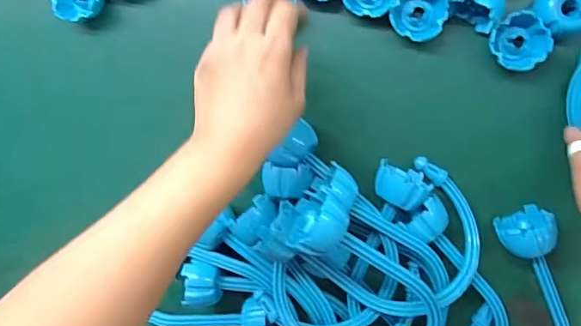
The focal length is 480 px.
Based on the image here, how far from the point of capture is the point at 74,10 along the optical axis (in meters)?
0.487

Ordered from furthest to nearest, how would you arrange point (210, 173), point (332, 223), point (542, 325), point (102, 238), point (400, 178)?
point (542, 325)
point (400, 178)
point (332, 223)
point (210, 173)
point (102, 238)

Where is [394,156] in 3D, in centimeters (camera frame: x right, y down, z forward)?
(10.2, -0.7, 47.1)

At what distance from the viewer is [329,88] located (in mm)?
469

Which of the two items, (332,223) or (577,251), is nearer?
(332,223)

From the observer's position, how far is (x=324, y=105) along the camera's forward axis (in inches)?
18.57

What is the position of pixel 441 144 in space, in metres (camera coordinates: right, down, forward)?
(0.145, -0.018, 0.457)

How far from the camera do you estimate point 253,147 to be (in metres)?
0.335

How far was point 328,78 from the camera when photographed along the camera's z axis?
46.6 centimetres

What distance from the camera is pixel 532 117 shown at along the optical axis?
0.432 meters

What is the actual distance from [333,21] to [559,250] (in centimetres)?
31.5

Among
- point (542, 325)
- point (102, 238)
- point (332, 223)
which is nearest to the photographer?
point (102, 238)

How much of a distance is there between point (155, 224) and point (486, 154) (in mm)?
306

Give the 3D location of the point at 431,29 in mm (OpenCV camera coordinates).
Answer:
(127, -120, 421)

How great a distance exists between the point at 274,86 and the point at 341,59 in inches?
5.92

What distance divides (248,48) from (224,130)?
61mm

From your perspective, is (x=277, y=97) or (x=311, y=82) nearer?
(x=277, y=97)

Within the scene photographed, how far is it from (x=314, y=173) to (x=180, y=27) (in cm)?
23.8

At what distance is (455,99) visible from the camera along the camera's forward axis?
445 millimetres

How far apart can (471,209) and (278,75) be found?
0.779ft

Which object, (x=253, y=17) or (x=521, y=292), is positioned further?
(x=521, y=292)

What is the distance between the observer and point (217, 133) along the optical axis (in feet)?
1.089

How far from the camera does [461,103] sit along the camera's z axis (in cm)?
44.4
